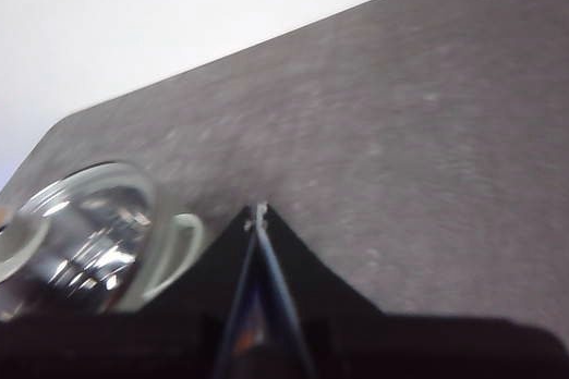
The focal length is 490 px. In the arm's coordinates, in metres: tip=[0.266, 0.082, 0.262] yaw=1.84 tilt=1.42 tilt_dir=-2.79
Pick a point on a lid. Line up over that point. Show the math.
Lid: at (64, 240)
Where the gripper would land: below the image
Error right in the image ≈ -0.283 m
Error up in the image ≈ 0.253 m
Image right, in the arm's axes = (cos(yaw), sin(yaw)) = (cos(1.84), sin(1.84)) = (-0.266, 0.964)
Image up, in the arm's axes = (-sin(yaw), cos(yaw)) = (-0.964, -0.266)
Move = error right × image right + error up × image up = -0.283 × (-0.266, 0.964) + 0.253 × (-0.964, -0.266) = (-0.169, -0.340) m
New position = tip + move = (0.266, 0.082) + (-0.169, -0.340) = (0.097, -0.258) m
Length of the move = √((-0.169)² + (-0.340)²) = 0.380 m
Lined up to begin with (within 0.02 m)? 0.380 ≥ 0.02, so no
